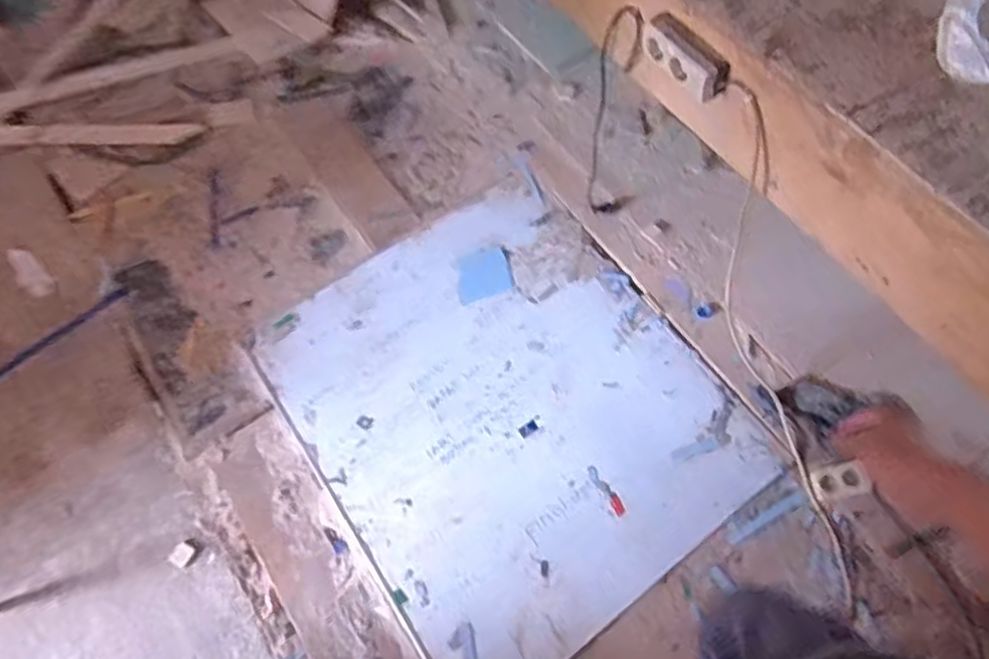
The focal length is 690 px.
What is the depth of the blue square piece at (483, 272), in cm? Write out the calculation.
Endpoints: (458, 283), (510, 266)
True span ≈ 13.4 cm
Span in the image = √((510 − 458)² + (283 − 266)²) = 55 px
Depth = focal length × true span / span in the image = 690 × 13.4 / 55 = 168.1 cm
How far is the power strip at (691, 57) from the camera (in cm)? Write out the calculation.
Endpoints: (645, 21), (722, 92)
True span ≈ 15.0 cm
Span in the image = √((722 − 645)² + (92 − 21)²) = 105 px
Depth = focal length × true span / span in the image = 690 × 15.0 / 105 = 98.6 cm
